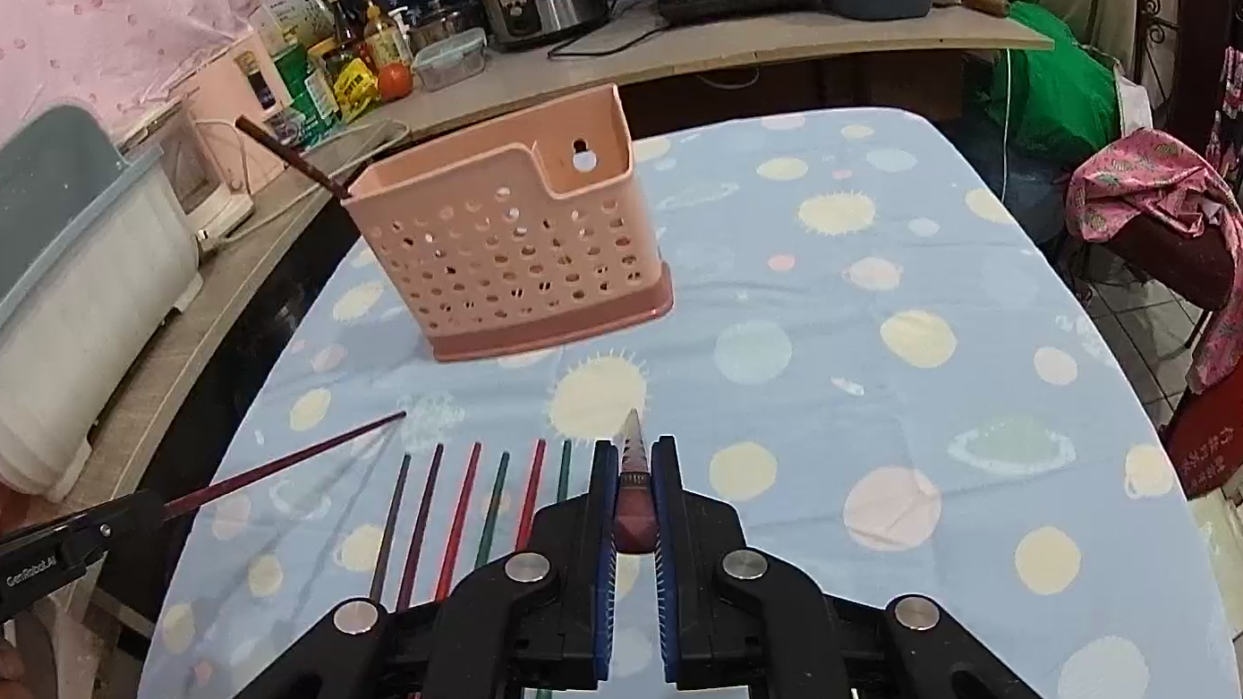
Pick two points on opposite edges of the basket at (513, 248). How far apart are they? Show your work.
True size ~ 16.2 cm
Opposite edges: (474, 125), (537, 349)
Apparent size = sqrt((537 - 474)**2 + (349 - 125)**2) = 233 px
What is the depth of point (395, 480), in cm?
33.0
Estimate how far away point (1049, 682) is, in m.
0.15
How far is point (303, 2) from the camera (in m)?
1.04
